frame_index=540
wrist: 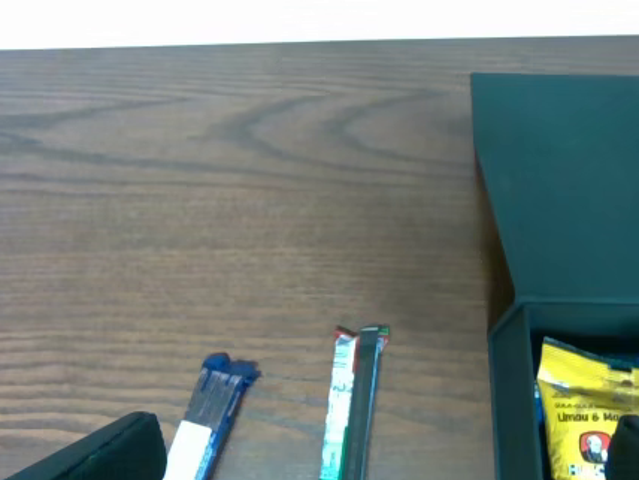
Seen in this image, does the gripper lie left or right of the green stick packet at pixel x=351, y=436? right
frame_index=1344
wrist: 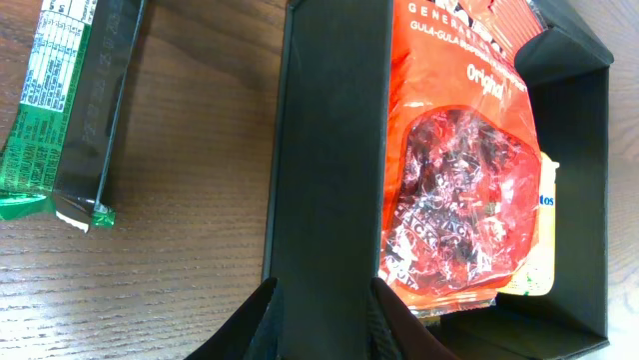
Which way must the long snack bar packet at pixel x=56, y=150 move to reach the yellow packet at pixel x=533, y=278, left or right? right
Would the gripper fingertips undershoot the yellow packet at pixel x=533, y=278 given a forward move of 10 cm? nope
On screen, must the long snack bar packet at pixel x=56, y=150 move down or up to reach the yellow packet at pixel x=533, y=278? down
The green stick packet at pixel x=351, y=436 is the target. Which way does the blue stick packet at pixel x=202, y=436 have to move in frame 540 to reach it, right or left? right
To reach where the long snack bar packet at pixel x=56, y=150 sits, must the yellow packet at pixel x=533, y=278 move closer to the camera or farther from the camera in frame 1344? closer
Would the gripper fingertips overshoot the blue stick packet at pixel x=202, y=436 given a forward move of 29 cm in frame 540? yep
